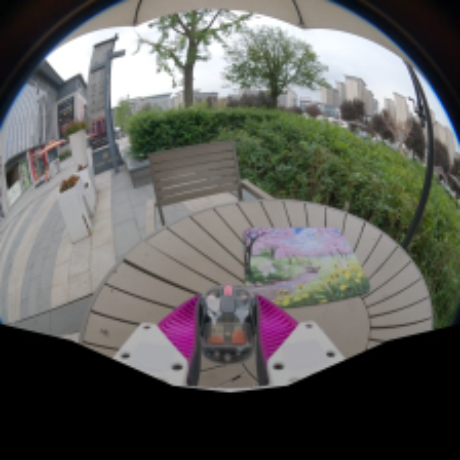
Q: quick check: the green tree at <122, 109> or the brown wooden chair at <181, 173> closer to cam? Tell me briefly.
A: Closer: the brown wooden chair
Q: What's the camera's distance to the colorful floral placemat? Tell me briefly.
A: It's roughly 34 cm from the lens.
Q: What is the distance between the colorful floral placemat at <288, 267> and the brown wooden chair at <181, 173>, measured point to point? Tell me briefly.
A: About 78 cm, straight-line.
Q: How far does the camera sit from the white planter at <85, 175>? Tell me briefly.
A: Its depth is about 213 cm.
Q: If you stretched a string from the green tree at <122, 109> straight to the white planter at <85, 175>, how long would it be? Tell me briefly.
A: Straight line: 298 cm.
